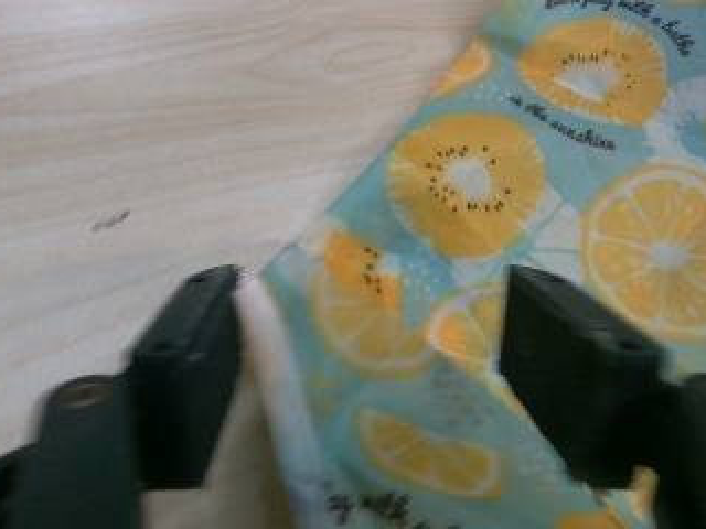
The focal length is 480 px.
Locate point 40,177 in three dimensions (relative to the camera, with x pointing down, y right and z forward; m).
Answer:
(-0.022, -0.079, 0.117)

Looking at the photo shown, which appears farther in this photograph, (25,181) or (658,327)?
(658,327)

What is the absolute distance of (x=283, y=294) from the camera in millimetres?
112

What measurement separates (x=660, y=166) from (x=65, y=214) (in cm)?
19.8

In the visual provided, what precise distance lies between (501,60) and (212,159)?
0.118m

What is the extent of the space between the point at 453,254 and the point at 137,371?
0.097 m

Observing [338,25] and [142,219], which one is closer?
[142,219]

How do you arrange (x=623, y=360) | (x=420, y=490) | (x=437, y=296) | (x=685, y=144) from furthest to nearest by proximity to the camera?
(x=685, y=144), (x=437, y=296), (x=420, y=490), (x=623, y=360)

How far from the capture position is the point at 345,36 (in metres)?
0.164

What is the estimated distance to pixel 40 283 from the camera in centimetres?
11.0

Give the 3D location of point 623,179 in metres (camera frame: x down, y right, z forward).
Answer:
(-0.031, 0.097, 0.176)

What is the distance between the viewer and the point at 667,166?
181 mm

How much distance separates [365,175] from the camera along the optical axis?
143 millimetres

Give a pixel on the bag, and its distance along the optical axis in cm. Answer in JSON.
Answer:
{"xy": [572, 188], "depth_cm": 17.1}

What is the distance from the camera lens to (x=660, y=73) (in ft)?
0.607

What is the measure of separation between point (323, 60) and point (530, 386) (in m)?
0.120

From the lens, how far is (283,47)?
0.154 m

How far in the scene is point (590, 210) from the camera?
6.68 inches
